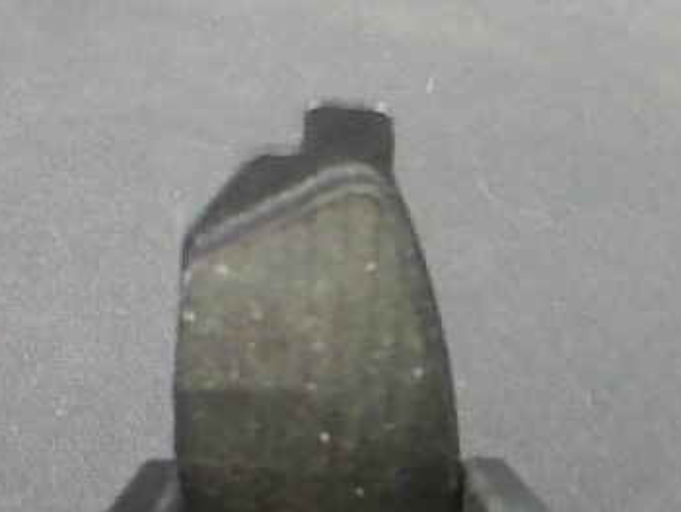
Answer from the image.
At what distance from the camera does the surface at (71, 341) appear?
1: 17 centimeters
2: 8 centimeters
3: 34 centimeters
3: 34 centimeters
Using depth, how far is the surface at (189, 361) from the surface at (565, 220)?
1: 57 centimeters
2: 29 centimeters
2: 29 centimeters
The surface at (189, 361) vs the surface at (131, 180): is the first one farther from the camera?
1: Yes
2: No
2: No
Between the surface at (565, 220) and the surface at (563, 487), which is at greater depth?
1: the surface at (563, 487)
2: the surface at (565, 220)
2: the surface at (565, 220)
